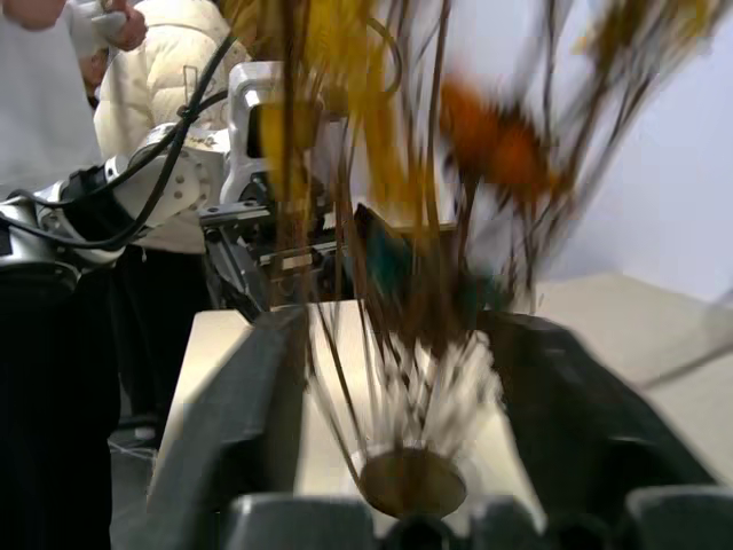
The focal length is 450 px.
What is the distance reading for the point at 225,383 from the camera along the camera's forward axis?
6.8 centimetres

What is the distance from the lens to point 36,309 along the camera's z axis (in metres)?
0.323

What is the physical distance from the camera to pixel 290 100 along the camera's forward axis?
87 millimetres

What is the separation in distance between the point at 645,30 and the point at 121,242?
0.298m

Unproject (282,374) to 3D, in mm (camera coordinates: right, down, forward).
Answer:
(-12, 15, 70)

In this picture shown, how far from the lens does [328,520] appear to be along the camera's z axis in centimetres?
4.6

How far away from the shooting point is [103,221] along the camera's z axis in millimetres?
298

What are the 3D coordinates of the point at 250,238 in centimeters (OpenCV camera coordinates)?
(-5.7, -1.8, 23.5)

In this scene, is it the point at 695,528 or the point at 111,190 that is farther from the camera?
the point at 111,190

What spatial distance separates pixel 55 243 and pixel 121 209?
4.9 centimetres

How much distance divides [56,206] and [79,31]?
779 millimetres

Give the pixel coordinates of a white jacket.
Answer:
(142, 62)

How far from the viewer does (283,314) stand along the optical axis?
85mm

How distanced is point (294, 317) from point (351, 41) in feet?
0.173

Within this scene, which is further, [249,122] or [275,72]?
[249,122]

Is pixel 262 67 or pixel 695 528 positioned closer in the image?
pixel 695 528

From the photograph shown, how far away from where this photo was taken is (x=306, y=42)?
0.082 m

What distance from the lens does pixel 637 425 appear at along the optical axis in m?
0.063
